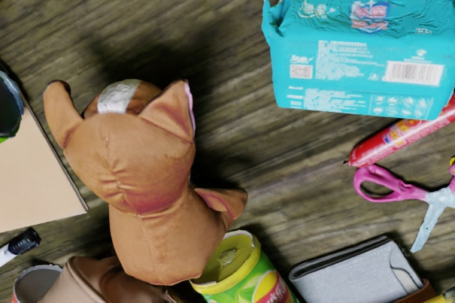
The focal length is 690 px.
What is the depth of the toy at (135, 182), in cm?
55.3
